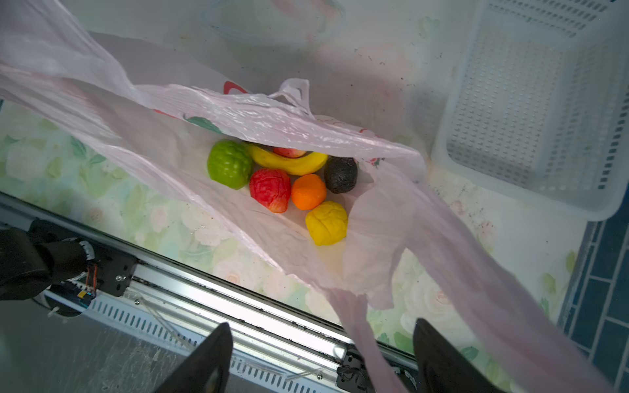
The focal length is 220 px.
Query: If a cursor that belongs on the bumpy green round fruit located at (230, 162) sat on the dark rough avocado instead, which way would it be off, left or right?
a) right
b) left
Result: a)
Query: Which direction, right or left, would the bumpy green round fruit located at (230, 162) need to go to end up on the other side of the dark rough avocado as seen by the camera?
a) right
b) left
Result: a)
